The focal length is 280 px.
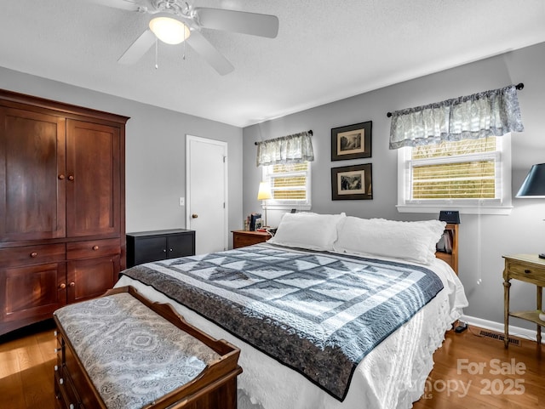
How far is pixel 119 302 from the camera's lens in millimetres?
1739

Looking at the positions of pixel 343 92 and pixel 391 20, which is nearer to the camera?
pixel 391 20

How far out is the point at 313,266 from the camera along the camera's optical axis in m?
2.17

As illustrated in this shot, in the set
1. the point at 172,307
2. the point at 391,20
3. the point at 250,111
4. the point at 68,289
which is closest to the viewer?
the point at 172,307

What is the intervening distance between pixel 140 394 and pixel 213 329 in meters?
0.46

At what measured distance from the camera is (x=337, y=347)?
1.04 m

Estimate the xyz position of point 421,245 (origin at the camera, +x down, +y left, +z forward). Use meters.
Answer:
(0.34, -1.22, 2.32)

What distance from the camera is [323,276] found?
1875mm

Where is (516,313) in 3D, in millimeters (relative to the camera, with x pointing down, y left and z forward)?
(874, -1956, 2264)

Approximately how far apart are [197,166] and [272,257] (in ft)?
7.59

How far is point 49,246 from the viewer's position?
258cm

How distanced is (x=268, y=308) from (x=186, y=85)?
2.73 m

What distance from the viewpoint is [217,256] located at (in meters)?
2.52

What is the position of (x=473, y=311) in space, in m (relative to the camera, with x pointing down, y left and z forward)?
(1.01, -1.89, 2.66)

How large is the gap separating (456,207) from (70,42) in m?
3.71

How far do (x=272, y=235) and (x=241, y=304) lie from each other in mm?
2429

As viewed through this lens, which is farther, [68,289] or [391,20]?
[68,289]

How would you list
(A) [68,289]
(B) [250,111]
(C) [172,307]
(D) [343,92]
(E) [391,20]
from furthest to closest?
1. (B) [250,111]
2. (D) [343,92]
3. (A) [68,289]
4. (E) [391,20]
5. (C) [172,307]

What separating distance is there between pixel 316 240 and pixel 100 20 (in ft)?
8.26

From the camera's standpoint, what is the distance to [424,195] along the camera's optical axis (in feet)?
9.69

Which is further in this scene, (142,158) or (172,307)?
(142,158)

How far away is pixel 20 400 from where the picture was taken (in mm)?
1735

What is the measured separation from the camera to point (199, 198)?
429 centimetres
